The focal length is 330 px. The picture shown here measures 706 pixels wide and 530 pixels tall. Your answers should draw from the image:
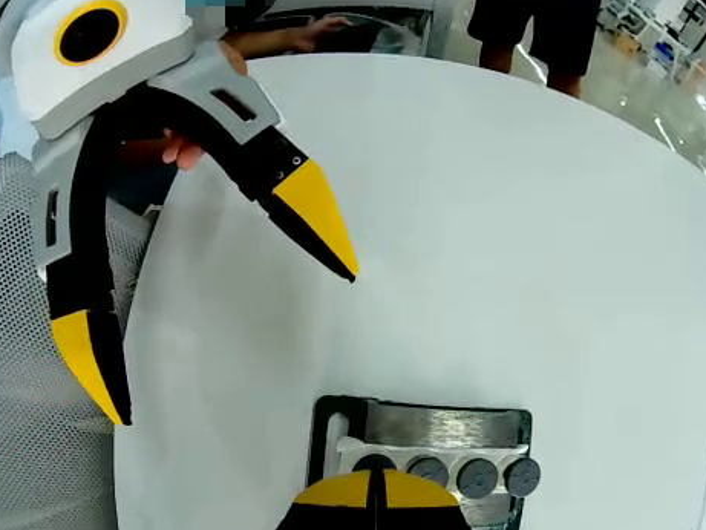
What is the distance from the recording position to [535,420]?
17.1 centimetres

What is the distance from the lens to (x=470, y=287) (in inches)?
8.29

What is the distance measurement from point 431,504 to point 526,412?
129 millimetres

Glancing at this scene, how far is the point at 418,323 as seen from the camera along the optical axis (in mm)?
200

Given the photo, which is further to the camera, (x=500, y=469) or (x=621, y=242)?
(x=621, y=242)

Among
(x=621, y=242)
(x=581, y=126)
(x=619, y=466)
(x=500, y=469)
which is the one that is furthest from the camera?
(x=581, y=126)

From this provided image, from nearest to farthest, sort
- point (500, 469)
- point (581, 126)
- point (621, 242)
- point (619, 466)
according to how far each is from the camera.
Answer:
1. point (500, 469)
2. point (619, 466)
3. point (621, 242)
4. point (581, 126)

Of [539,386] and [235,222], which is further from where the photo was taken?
[235,222]

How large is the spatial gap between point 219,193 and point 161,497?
0.771 feet

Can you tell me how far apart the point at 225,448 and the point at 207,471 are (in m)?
0.022

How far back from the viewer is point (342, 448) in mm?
135

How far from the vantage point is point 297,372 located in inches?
7.41

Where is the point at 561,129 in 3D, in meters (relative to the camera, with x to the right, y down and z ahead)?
(0.230, -0.166, 0.291)

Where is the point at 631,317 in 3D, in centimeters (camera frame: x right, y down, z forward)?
(23.8, 3.5, 19.9)

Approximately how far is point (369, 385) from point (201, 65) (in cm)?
19.4

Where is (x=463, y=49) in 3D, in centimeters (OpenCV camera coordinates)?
(60.1, -129.4, 151.5)

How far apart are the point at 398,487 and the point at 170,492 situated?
0.572 ft

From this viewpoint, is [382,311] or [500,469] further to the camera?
[382,311]

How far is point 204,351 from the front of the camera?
0.194 m

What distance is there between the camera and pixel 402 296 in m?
0.208

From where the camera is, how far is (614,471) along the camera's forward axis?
0.483ft

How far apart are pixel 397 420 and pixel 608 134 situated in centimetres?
43.3

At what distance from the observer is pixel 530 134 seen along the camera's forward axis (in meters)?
0.282
